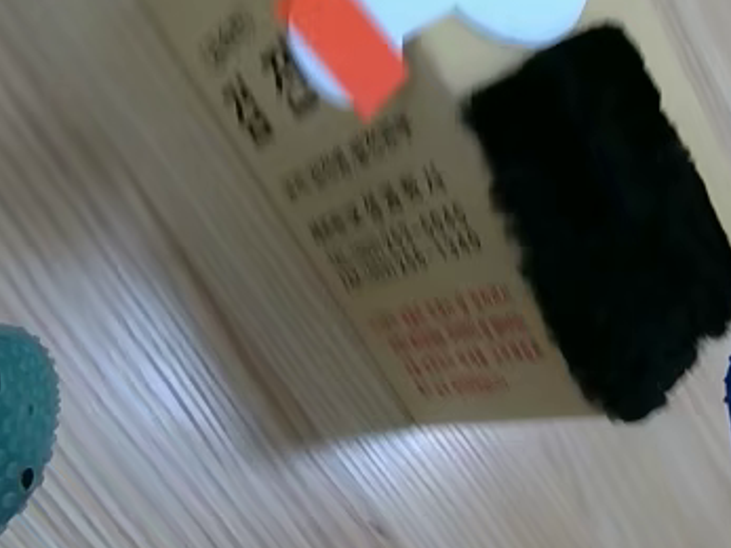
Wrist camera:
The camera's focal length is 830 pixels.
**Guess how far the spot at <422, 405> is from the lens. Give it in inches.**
11.5 inches

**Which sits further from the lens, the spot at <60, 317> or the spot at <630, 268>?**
the spot at <60, 317>

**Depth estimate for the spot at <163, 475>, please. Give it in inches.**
10.2 inches

